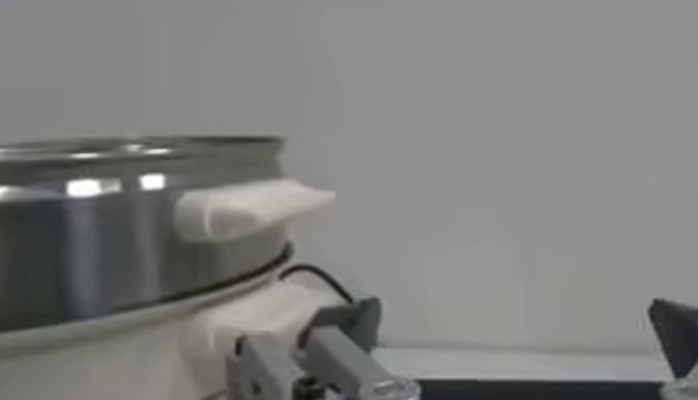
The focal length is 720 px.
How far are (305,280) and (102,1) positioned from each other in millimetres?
338

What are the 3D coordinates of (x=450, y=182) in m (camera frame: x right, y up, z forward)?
(0.097, 0.016, 0.676)

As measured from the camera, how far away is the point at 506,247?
26.30 inches

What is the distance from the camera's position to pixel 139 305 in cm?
34.8

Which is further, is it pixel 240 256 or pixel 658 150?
pixel 658 150

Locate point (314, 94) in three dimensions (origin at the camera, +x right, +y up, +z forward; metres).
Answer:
(-0.031, 0.103, 0.708)

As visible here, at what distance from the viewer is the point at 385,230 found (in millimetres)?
697

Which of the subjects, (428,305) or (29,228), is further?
(428,305)

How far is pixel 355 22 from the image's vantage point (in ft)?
2.261

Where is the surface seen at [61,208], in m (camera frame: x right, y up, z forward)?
(-0.118, -0.003, 0.330)

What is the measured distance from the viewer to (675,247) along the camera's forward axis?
2.055 ft

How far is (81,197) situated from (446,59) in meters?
0.413

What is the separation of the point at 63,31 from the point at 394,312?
428 mm

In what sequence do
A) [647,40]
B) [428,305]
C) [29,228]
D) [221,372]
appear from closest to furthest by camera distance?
[29,228] < [221,372] < [647,40] < [428,305]

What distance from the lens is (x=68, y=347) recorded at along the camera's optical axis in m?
0.337

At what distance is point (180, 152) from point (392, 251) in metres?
0.363

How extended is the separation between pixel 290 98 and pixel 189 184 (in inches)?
14.27

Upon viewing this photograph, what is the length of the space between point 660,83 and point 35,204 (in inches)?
20.09

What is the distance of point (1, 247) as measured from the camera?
32.3 centimetres

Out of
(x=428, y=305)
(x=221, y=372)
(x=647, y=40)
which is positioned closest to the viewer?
(x=221, y=372)

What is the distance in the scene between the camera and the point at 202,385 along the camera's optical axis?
0.374 m

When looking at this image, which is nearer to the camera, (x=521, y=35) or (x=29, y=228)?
(x=29, y=228)

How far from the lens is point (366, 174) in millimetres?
697
